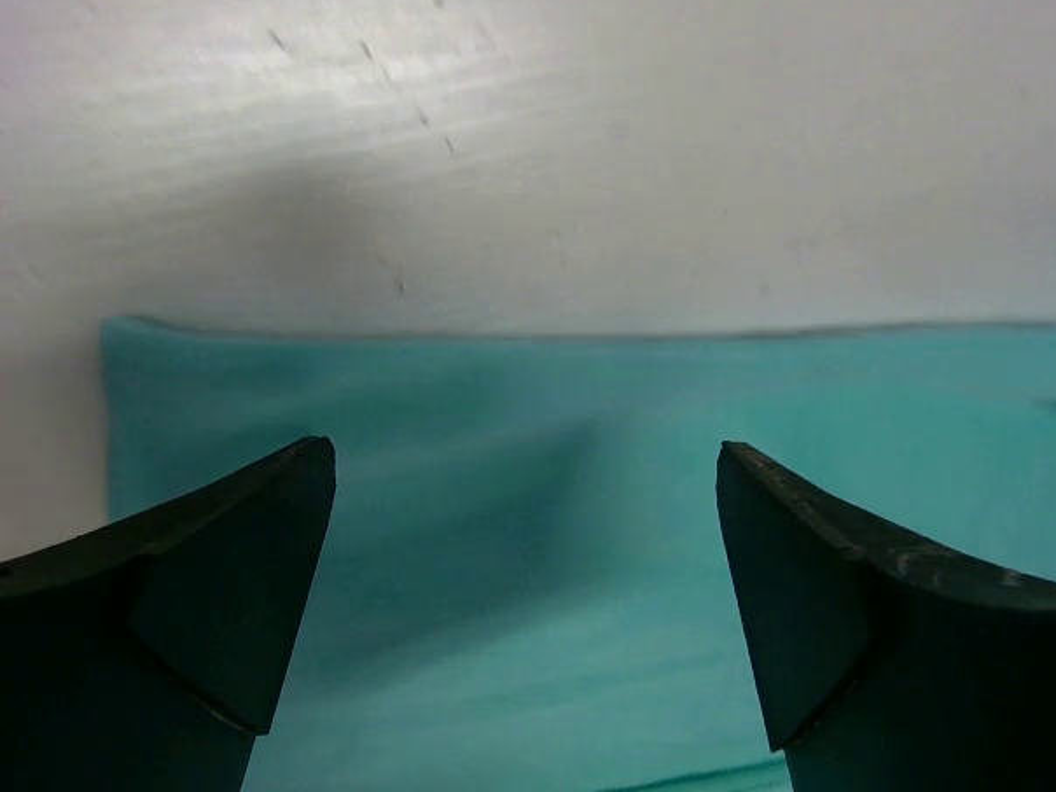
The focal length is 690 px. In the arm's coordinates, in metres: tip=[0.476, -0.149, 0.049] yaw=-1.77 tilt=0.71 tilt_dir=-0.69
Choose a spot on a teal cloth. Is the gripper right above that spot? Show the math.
Teal cloth: at (521, 626)
Spot straight below the gripper: (473, 406)
Gap right in the image ~ 0.013 m
Gap up in the image ~ -0.073 m
Image right, in the arm's axes = (cos(yaw), sin(yaw)) = (cos(-1.77), sin(-1.77)) = (-0.198, -0.980)
Image up, in the arm's axes = (-sin(yaw), cos(yaw)) = (0.980, -0.198)
Move = gap right * image right + gap up * image up = 0.013 * (-0.198, -0.980) + (-0.073) * (0.980, -0.198) = (-0.074, 0.002) m
Target = tip + move = (0.476, -0.149) + (-0.074, 0.002) = (0.402, -0.147) m
Distance to move = sqrt((-0.074)**2 + 0.002**2) = 0.074 m
Lined up (within 0.02 m)? 0.074 >= 0.02, so no
